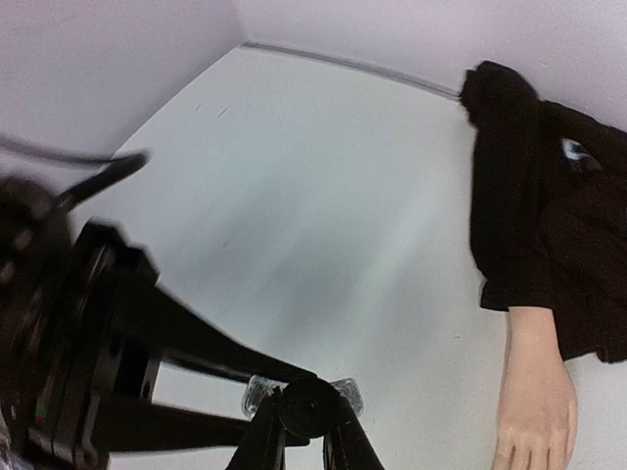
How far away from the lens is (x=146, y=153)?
514 millimetres

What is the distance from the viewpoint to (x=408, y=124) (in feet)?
1.463

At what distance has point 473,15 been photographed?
376mm

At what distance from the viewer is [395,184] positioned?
39.9 centimetres

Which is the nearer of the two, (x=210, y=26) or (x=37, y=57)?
(x=37, y=57)

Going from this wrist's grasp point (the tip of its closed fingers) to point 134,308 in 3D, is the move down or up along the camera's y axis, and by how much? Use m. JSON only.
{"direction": "up", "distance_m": 0.027}

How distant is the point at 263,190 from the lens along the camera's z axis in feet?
1.405

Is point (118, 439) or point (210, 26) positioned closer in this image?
point (118, 439)

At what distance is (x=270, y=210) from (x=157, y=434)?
336 millimetres

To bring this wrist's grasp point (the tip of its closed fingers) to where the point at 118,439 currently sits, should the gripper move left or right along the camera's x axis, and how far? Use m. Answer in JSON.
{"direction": "left", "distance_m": 0.062}

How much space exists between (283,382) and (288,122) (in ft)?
1.423

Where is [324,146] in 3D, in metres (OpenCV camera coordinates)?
(0.025, -0.122, 0.448)

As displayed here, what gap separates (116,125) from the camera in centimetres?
54.2

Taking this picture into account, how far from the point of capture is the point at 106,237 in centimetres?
11.5

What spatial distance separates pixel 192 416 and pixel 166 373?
274 mm

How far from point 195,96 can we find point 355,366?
0.535 m

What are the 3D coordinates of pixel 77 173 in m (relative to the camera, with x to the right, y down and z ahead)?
(-0.419, -0.114, 0.515)

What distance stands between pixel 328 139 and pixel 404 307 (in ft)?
0.831

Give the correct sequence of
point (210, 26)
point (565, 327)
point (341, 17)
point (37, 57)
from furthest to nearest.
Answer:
point (210, 26)
point (341, 17)
point (37, 57)
point (565, 327)

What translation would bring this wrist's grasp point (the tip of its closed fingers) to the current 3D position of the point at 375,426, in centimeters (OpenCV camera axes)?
(6.1, 12.4, 17.8)

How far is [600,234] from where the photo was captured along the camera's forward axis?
27.1 cm

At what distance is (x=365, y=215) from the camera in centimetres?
38.4

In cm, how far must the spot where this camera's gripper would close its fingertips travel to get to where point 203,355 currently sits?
4.0

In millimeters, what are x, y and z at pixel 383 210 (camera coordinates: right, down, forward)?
(89, -30, 384)

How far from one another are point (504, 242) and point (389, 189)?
15.1 cm

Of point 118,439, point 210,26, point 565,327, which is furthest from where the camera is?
point 210,26

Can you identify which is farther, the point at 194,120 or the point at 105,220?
the point at 194,120
